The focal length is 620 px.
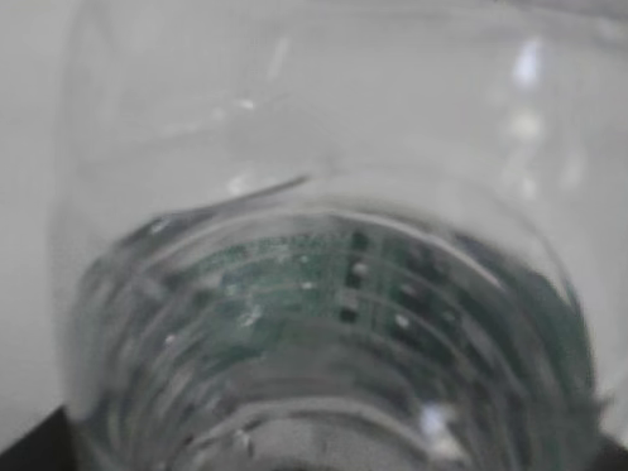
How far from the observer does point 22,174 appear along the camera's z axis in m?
0.249

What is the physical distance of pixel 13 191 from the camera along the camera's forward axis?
0.238m

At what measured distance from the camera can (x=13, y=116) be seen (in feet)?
0.930

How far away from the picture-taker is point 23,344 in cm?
18.1

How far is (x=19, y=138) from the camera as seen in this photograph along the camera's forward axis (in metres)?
0.270

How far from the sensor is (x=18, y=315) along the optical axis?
0.621 feet

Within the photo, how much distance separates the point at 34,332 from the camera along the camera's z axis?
0.185 metres

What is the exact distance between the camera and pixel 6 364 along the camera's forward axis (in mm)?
175
